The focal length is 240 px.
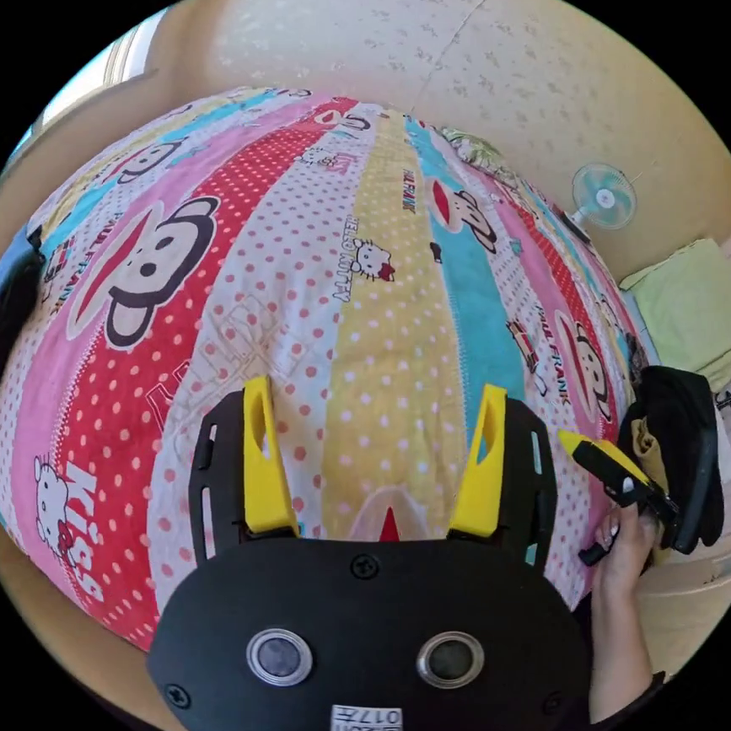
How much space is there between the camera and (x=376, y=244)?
23.1 centimetres

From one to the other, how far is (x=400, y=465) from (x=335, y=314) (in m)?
0.116

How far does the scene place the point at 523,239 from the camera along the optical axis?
1.356 feet

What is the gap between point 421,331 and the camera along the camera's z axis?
0.197m

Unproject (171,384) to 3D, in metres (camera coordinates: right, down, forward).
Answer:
(-0.120, 0.009, 0.119)

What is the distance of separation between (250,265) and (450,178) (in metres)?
0.515

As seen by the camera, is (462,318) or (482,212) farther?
(482,212)

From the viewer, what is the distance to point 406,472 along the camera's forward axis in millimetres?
141

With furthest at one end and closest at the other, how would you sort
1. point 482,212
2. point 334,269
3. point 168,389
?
point 482,212 > point 334,269 > point 168,389

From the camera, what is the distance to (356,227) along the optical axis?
23.4 cm

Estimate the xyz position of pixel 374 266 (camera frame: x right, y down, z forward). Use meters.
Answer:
(0.008, -0.093, 0.215)

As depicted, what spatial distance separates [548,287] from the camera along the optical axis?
353mm

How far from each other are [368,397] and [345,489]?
0.198 feet

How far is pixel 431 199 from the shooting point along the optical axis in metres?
0.330

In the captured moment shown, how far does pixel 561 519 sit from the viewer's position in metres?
0.153

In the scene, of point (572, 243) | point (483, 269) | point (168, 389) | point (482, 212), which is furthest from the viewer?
point (572, 243)

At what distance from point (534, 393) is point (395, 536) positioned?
0.220 meters

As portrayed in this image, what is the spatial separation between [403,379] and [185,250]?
0.219 meters

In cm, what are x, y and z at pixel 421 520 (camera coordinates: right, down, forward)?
(3.5, 9.8, 12.8)

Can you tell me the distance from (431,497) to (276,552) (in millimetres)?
120

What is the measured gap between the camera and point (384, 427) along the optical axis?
150 millimetres

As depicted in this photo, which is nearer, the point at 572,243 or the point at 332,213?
the point at 332,213

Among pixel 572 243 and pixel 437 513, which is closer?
pixel 437 513
